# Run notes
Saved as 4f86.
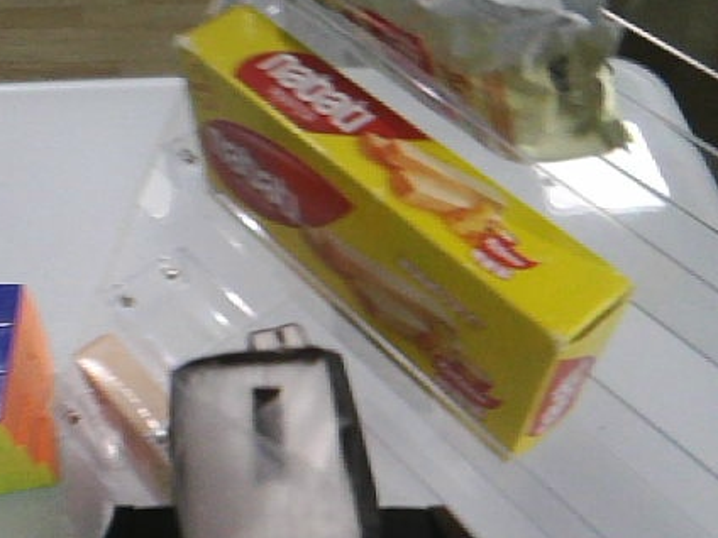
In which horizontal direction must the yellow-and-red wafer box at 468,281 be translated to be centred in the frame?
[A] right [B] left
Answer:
B
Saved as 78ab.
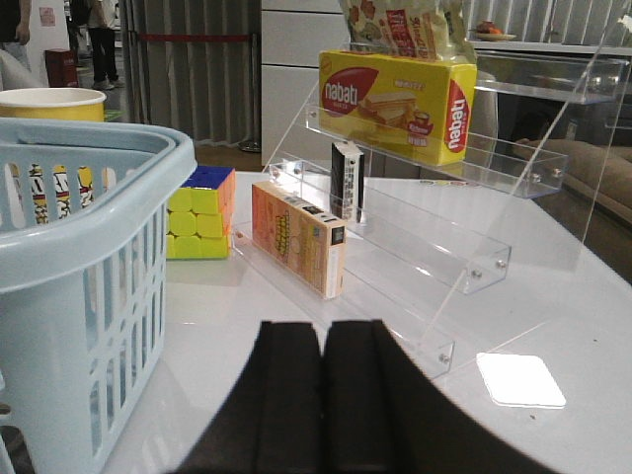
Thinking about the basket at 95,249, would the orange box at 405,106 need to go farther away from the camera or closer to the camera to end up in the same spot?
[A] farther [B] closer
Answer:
B
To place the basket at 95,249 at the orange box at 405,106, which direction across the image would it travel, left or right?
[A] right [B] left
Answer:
A
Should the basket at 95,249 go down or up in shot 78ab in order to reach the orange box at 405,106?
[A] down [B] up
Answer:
B
